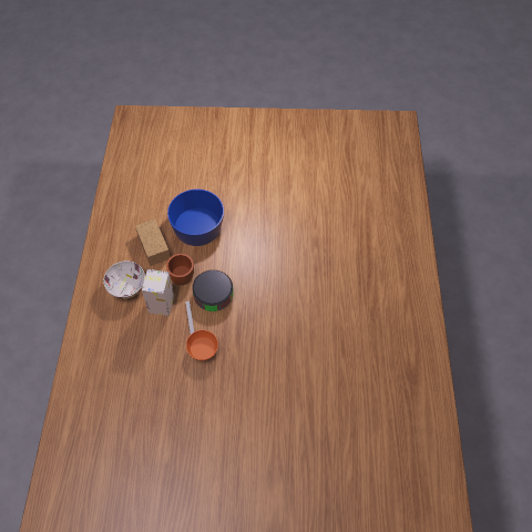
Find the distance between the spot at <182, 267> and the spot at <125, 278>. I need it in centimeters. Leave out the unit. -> 13
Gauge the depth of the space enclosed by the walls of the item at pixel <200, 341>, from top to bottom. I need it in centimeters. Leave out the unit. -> 2
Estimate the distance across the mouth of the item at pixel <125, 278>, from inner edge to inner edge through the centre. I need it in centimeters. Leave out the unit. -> 8
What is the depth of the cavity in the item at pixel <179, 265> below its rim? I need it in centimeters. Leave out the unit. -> 4
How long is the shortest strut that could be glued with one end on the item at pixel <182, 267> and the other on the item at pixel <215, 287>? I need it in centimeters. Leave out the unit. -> 1
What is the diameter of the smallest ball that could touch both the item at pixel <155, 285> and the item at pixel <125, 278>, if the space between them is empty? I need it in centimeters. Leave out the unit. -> 2
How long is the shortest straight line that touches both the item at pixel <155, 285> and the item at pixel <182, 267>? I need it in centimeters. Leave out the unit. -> 2
